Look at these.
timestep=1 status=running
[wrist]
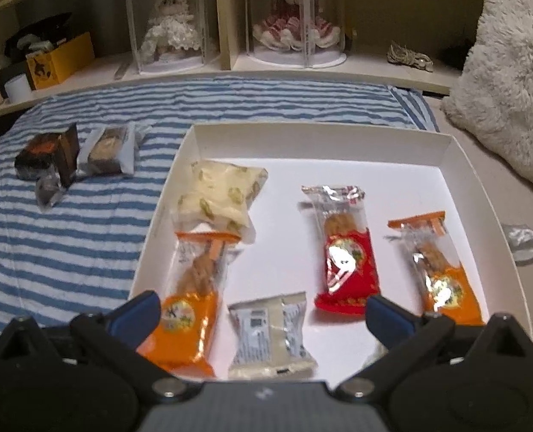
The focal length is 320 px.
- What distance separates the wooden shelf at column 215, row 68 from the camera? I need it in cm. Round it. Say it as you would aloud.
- Fifty-five centimetres.
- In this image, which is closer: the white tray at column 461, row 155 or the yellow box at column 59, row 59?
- The white tray.
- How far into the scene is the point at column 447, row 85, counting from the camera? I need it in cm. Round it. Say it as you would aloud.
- Fifty-two centimetres.
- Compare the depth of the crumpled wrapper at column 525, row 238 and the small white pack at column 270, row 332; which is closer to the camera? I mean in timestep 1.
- The small white pack.
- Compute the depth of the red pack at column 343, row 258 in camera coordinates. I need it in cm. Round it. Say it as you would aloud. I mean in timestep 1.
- Twenty-six centimetres.
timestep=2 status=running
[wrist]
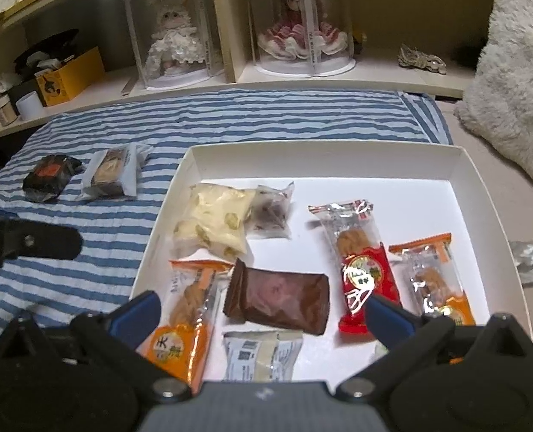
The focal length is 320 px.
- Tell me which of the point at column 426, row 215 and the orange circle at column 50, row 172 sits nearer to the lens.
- The point at column 426, row 215.
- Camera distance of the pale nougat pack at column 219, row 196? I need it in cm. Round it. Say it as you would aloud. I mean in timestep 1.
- Thirty-two centimetres.
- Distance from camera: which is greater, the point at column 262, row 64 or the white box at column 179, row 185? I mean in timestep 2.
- The point at column 262, row 64.
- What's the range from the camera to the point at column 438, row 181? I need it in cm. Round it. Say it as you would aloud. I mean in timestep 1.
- Thirty-six centimetres.
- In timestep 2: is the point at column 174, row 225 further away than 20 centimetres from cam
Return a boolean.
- True
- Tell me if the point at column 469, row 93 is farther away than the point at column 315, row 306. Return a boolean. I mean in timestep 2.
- True
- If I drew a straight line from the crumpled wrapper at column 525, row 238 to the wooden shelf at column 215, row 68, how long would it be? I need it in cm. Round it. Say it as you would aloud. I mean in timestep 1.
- Fifty-eight centimetres.
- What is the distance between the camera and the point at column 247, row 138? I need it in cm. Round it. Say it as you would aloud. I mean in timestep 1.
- Thirty-seven centimetres.
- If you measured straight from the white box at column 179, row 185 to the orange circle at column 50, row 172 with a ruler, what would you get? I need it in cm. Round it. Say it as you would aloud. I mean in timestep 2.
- Twenty-three centimetres.
